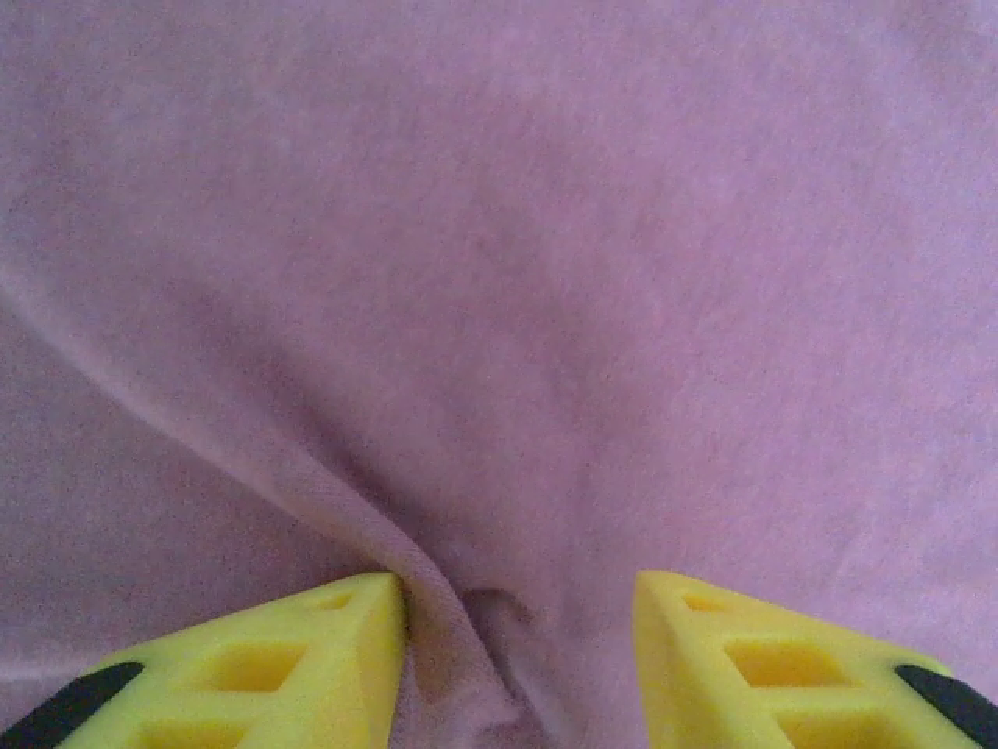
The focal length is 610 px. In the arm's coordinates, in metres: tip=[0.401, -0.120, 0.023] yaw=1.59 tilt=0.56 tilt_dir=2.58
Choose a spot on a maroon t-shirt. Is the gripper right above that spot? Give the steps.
Maroon t-shirt: at (499, 280)
Going straight down, the gripper lands at: (501, 591)
Error right in the picture: about -0.001 m
Error up in the picture: about 0.050 m
Picture right, in the arm's axes = (cos(yaw), sin(yaw)) = (cos(1.59), sin(1.59)) = (-0.019, 1.000)
Picture up, in the arm's axes = (-sin(yaw), cos(yaw)) = (-1.000, -0.019)
Move = error right * picture right + error up * picture up = -0.001 * (-0.019, 1.000) + 0.050 * (-1.000, -0.019) = (-0.050, -0.002) m
Target = tip + move = (0.401, -0.120) + (-0.050, -0.002) = (0.351, -0.122) m
Length of the move = sqrt((-0.050)^2 + (-0.002)^2) = 0.050 m
Lined up (within 0.02 m)? 0.050 >= 0.02, so no
